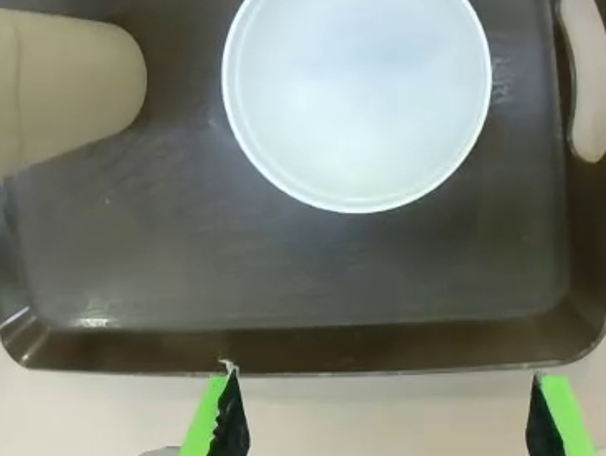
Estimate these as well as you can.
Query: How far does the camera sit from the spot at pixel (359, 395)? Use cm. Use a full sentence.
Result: Relative to the camera, the spot at pixel (359, 395) sits at a depth of 35 cm.
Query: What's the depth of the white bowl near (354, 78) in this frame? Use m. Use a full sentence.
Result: The distance between the lens and the white bowl near (354, 78) is 0.29 m.
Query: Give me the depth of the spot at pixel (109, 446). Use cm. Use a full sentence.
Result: Measured from the camera, the spot at pixel (109, 446) is 42 cm away.
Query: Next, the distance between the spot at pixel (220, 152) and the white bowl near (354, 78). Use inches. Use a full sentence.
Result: The Euclidean distance from the spot at pixel (220, 152) to the white bowl near (354, 78) measures 3 in.
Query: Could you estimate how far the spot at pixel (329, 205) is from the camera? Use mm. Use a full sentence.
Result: From the lens, the spot at pixel (329, 205) is about 258 mm away.
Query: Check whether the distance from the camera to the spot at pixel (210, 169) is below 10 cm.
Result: no
